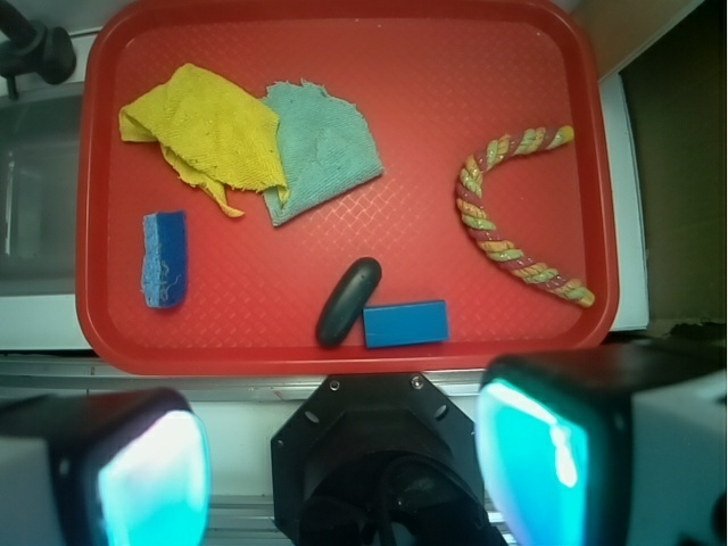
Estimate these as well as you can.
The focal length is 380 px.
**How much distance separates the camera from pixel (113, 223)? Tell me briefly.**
Relative to the camera, pixel (113, 223) sits at a depth of 11.1 inches.

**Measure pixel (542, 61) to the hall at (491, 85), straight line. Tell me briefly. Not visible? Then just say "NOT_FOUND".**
NOT_FOUND

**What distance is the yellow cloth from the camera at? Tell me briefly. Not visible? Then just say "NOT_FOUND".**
In this image, the depth of the yellow cloth is roughly 10.3 inches.

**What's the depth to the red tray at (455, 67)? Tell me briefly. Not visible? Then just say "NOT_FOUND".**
The red tray at (455, 67) lies at roughly 11.3 inches from the camera.

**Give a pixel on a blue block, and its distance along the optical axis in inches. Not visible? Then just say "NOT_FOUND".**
(406, 323), 10.3 inches

